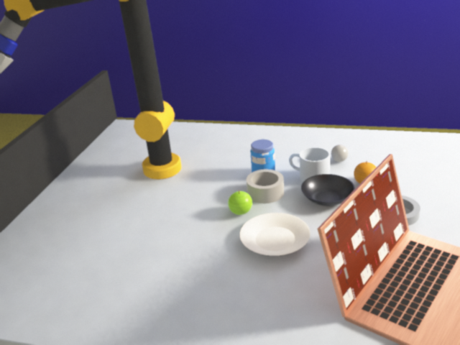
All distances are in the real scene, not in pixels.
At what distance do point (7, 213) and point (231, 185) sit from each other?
62.2 centimetres

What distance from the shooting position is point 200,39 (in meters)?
3.752

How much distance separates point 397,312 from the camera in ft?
3.479

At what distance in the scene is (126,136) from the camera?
1889mm

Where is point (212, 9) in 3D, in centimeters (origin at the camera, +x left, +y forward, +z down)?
(12.0, 362.3, -110.7)

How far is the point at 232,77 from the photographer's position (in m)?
3.843

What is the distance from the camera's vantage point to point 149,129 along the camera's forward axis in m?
1.533

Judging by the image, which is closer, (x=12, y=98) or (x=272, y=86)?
(x=272, y=86)

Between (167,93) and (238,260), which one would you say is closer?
(238,260)

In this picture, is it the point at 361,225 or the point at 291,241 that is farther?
the point at 291,241

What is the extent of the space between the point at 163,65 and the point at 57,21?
0.855 metres

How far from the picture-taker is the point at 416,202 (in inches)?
53.59

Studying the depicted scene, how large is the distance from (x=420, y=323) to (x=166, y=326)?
50.3 cm

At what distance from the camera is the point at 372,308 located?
1075 millimetres

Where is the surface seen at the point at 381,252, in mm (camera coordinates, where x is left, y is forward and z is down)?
(-334, 1175, 177)

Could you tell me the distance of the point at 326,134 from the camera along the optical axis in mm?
1782

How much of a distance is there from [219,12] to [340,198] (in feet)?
8.186
